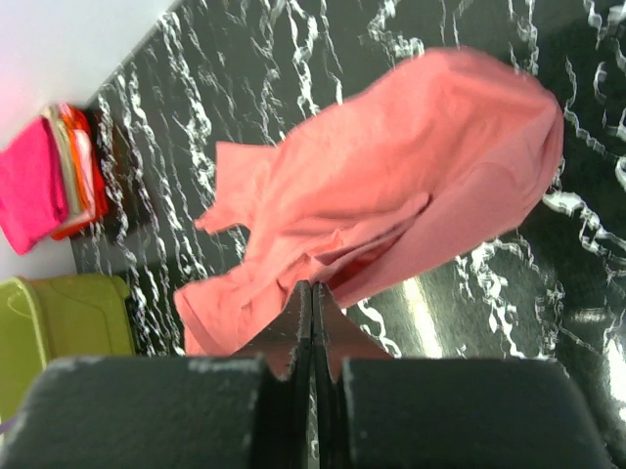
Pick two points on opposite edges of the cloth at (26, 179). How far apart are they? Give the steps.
Actual span ≈ 21.0 cm
Endpoints: (19, 136), (38, 241)
Span in pixels = √((38 - 19)² + (241 - 136)²) = 107 px
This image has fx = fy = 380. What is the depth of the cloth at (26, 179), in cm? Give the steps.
Distance from the camera = focal length · actual span / span in pixels = 380 · 21.0 / 107 = 74.6 cm
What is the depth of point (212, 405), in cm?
3.1
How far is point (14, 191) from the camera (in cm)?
73.3
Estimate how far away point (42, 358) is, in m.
0.562
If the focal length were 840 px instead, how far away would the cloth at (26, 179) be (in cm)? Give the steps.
Distance from the camera = focal length · actual span / span in pixels = 840 · 21.0 / 107 = 164.9 cm
